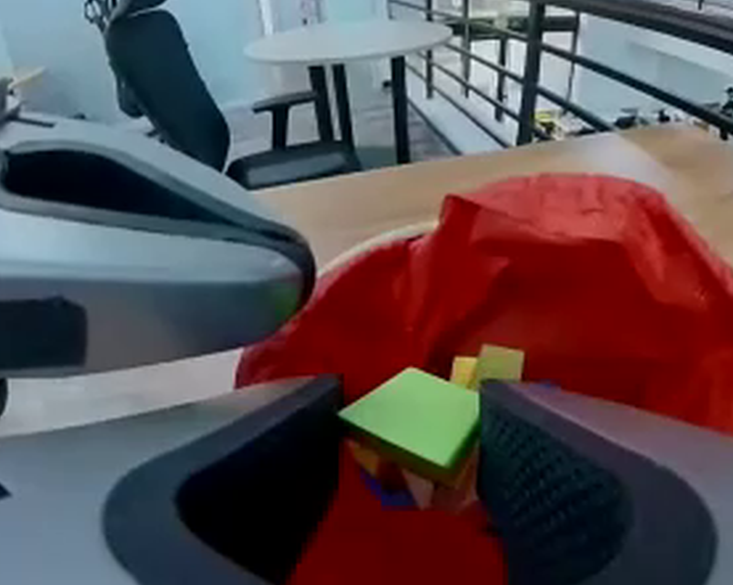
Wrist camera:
Taking depth into account, what's the distance between the green block at [414, 422] and the red liner at [636, 279]? Report lengths in millimetres. Number only. 92
Taking depth into account, what's the distance between pixel [194, 379] and pixel [276, 318]? Report lengths in millimetres. Number only. 344
Taking depth into account, what's the distance between pixel [215, 406] and pixel [157, 313]? Report lengths in millimetres. Number only. 23
